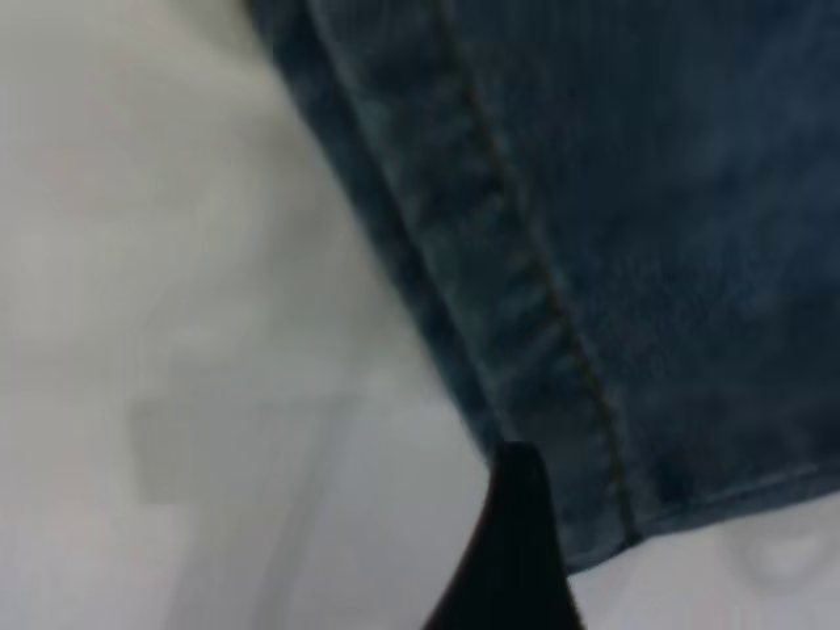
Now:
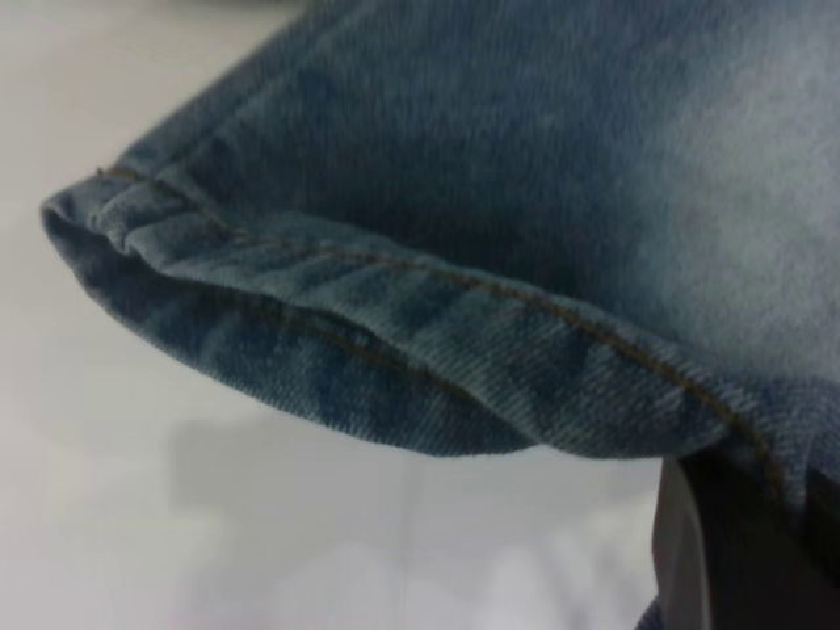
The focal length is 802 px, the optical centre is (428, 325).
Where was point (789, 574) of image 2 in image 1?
on the gripper
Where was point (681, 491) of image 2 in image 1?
on the gripper
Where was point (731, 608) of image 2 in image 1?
on the gripper
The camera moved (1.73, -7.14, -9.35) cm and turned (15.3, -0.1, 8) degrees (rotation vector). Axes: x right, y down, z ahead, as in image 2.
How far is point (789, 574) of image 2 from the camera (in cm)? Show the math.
Match in image 1: it moves with the camera, so can't triangulate
Depth by eye: about 9.1 cm
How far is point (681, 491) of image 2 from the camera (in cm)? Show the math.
Match in image 1: it moves with the camera, so can't triangulate
Depth by eye: about 11.4 cm
